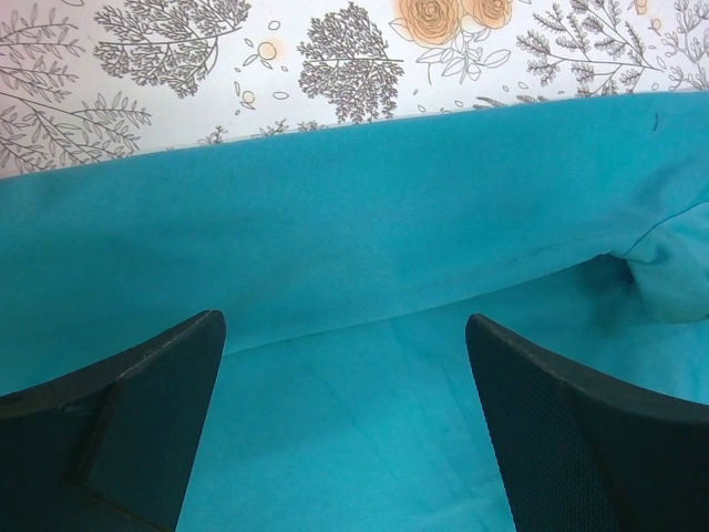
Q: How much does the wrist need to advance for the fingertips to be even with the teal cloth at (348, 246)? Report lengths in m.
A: Roughly 0.078 m.
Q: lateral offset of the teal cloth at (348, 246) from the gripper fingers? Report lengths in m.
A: For the teal cloth at (348, 246): 0.002 m to the right.
